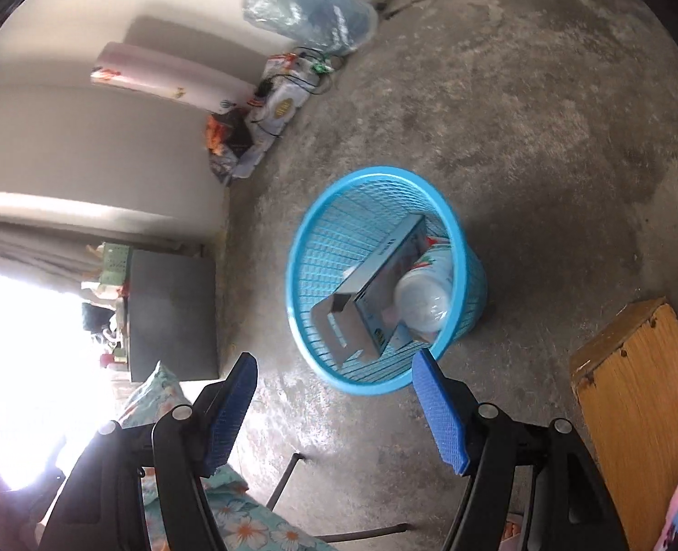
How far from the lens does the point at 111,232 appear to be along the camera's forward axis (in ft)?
3.212

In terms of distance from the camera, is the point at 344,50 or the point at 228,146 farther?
the point at 228,146

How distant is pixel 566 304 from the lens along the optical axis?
11.78 inches

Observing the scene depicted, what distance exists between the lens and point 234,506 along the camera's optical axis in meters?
0.285

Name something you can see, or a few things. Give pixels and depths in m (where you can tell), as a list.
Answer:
- white strawberry drink bottle (423, 296): 0.258 m
- grey cable box (363, 300)

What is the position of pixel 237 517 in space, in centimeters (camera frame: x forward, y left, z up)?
(26.7, 14.1, -34.0)

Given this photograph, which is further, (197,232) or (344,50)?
(197,232)

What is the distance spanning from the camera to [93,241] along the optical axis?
38.18 inches

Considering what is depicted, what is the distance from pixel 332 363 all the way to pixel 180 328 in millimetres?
977

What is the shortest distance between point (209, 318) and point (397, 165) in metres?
1.009

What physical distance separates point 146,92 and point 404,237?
1.120 m

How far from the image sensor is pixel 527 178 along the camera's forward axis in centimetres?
35.3

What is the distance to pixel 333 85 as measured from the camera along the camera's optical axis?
738mm

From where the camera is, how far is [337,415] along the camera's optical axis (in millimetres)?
590

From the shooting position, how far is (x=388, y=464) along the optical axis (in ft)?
1.543

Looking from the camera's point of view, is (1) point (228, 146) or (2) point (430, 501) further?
(1) point (228, 146)

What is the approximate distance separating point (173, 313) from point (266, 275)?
522mm

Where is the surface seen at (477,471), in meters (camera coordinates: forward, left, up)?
(0.053, -0.036, -0.050)
